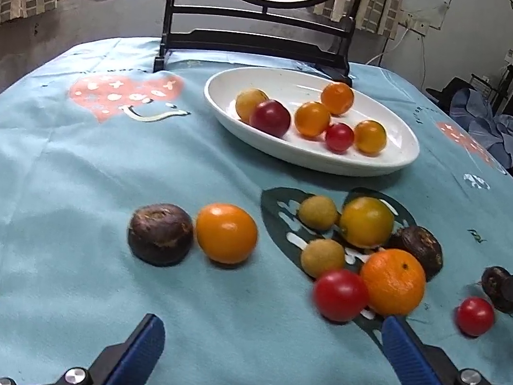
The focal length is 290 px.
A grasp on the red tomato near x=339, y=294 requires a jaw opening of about 1.2 inches.
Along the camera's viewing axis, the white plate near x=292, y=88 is 15.5 inches out.
